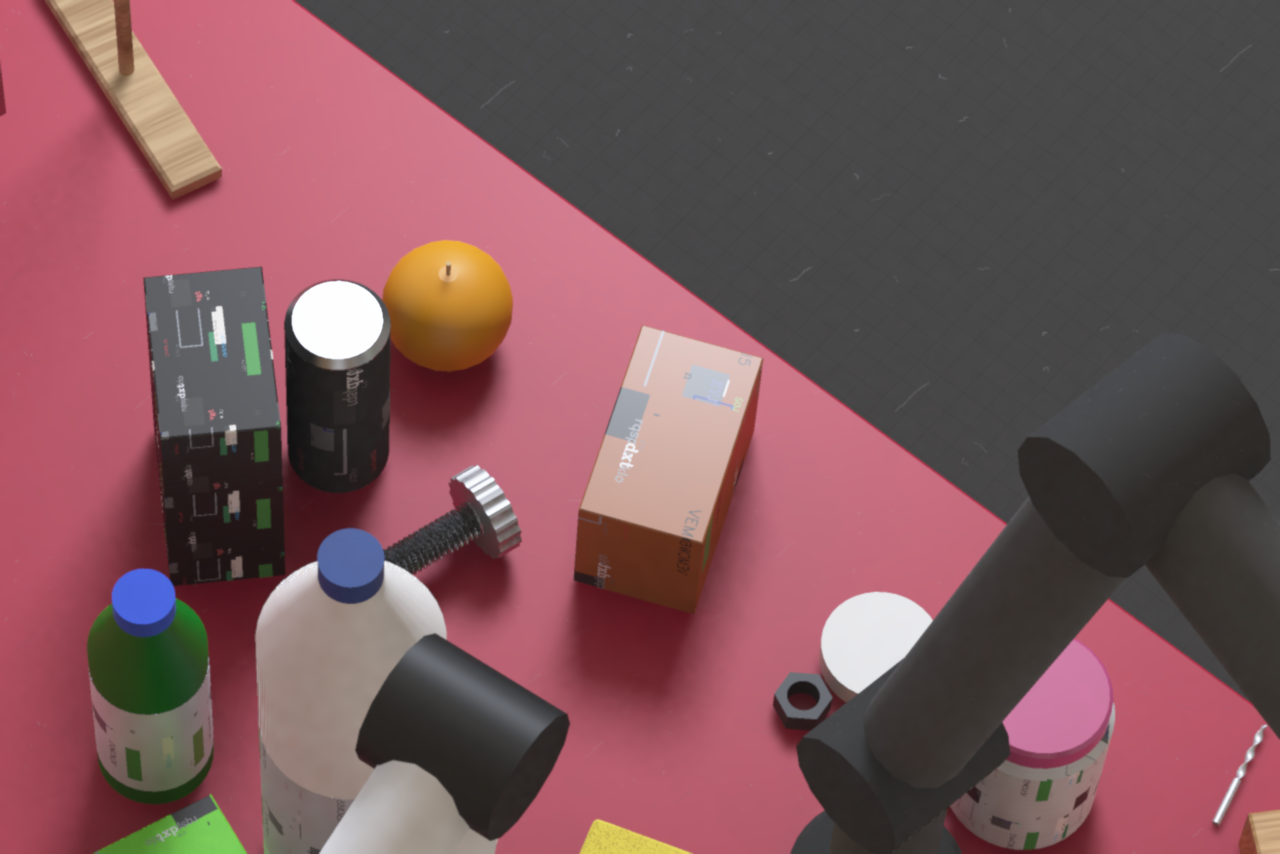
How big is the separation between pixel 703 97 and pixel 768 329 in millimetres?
190

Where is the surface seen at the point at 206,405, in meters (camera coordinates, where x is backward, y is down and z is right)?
(-2.532, -0.011, -0.212)

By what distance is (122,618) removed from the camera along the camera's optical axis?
245.7 cm

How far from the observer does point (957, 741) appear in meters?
2.331

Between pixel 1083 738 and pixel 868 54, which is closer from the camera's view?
pixel 1083 738

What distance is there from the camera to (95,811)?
2.588 m

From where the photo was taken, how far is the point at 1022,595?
7.093ft

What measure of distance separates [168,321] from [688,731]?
0.338 metres

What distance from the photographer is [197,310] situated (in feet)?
8.395

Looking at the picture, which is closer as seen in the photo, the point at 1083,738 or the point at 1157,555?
the point at 1157,555

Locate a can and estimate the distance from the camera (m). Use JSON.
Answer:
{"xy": [337, 385], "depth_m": 2.585}

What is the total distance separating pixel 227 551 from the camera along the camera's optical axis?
2.629m

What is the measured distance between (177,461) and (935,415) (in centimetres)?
98.6

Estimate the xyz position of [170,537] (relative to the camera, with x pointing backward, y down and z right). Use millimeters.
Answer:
(-2608, 56, -237)

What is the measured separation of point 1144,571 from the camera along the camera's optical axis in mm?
3382

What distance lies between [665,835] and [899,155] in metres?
1.031

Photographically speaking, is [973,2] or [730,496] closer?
[730,496]

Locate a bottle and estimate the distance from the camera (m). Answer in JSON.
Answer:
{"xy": [328, 681], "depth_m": 2.348}

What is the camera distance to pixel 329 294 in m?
2.589
